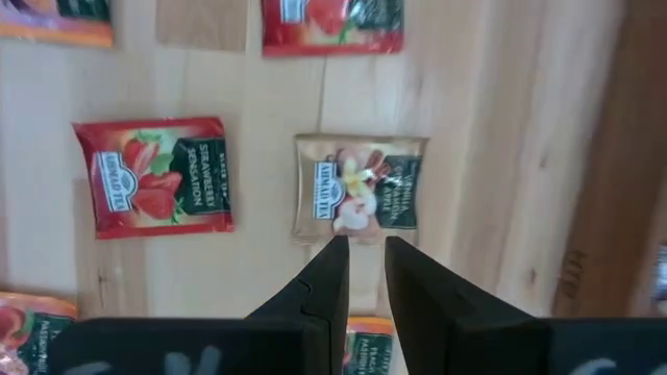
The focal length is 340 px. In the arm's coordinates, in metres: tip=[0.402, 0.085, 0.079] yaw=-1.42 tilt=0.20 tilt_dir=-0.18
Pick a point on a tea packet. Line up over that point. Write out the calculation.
Tea packet: at (360, 171)
Where the gripper would land: (342, 195)
Offset right in the image: about 0.010 m
Offset up in the image: about 0.014 m
Image right, in the arm's axes = (cos(yaw), sin(yaw)) = (cos(-1.42), sin(-1.42)) = (0.150, -0.989)
Image up, in the arm's axes = (-sin(yaw), cos(yaw)) = (0.989, 0.150)
Move = offset right * image right + offset up * image up = 0.010 * (0.150, -0.989) + 0.014 * (0.989, 0.150) = (0.015, -0.008) m
Goal = tip + move = (0.402, 0.085) + (0.015, -0.008) = (0.417, 0.077) m
Distance to move = sqrt(0.015^2 + (-0.008)^2) = 0.017 m
Lined up already (within 0.02 m)? 0.017 < 0.02, so yes
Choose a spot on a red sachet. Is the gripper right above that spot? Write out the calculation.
Red sachet: at (156, 160)
Where the gripper would land: (342, 195)
Offset right in the image: about -0.101 m
Offset up in the image: about 0.020 m
Image right, in the arm's axes = (cos(yaw), sin(yaw)) = (cos(-1.42), sin(-1.42)) = (0.150, -0.989)
Image up, in the arm's axes = (-sin(yaw), cos(yaw)) = (0.989, 0.150)
Move = offset right * image right + offset up * image up = -0.101 * (0.150, -0.989) + 0.020 * (0.989, 0.150) = (0.005, 0.103) m
Goal = tip + move = (0.402, 0.085) + (0.005, 0.103) = (0.407, 0.188) m
Distance to move = sqrt(0.005^2 + 0.103^2) = 0.103 m
Lined up (within 0.02 m)? 0.103 >= 0.02, so no
